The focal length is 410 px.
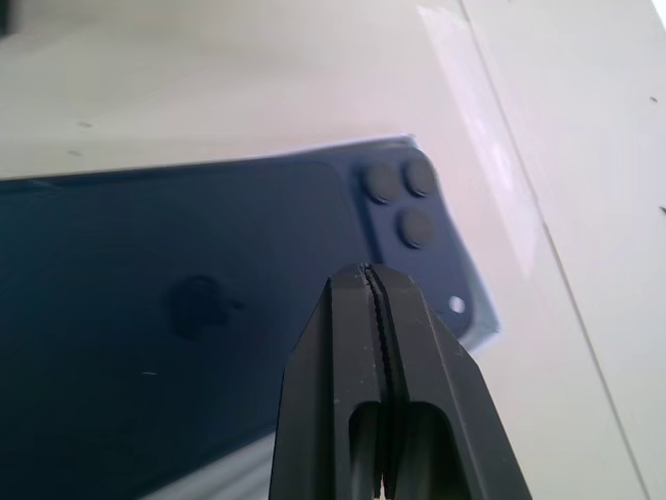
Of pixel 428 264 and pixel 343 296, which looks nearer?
pixel 343 296

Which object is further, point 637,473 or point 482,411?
point 637,473

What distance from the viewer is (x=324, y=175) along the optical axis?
0.141 metres

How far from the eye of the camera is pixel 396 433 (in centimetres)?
6.0

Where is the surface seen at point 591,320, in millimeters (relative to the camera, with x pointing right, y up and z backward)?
(162, -44, -250)

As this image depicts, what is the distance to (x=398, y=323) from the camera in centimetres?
6.9

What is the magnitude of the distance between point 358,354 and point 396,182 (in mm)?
102

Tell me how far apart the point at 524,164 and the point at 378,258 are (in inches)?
7.16

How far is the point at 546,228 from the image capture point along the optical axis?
0.259 meters

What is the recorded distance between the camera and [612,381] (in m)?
0.239

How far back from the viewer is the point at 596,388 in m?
0.230

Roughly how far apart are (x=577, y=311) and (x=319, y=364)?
23.6 cm

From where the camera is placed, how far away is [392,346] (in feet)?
0.214

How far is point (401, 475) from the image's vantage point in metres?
0.063

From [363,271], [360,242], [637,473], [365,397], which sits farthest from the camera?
[637,473]

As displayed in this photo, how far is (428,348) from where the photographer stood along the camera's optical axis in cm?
6.6

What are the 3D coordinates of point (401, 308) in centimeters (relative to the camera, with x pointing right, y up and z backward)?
(1.3, -1.1, -7.2)

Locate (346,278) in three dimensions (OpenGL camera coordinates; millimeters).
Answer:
(4, -6, -81)

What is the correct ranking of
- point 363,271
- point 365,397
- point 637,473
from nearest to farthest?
point 365,397 → point 363,271 → point 637,473

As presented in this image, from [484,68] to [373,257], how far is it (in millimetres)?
207

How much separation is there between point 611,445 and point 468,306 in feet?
0.463

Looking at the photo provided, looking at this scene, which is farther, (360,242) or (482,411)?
(360,242)
